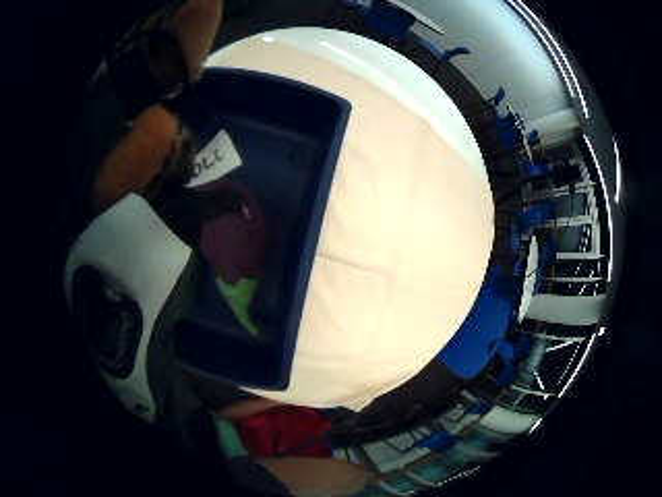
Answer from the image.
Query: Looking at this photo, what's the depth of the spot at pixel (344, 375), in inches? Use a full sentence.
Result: The spot at pixel (344, 375) sits 10.4 in from the camera.
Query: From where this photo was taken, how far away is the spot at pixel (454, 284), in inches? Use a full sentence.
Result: The scene depth at the spot at pixel (454, 284) is 14.5 in.
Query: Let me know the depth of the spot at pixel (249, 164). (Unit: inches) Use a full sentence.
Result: Seen from the camera, the spot at pixel (249, 164) lies at a depth of 8.0 in.
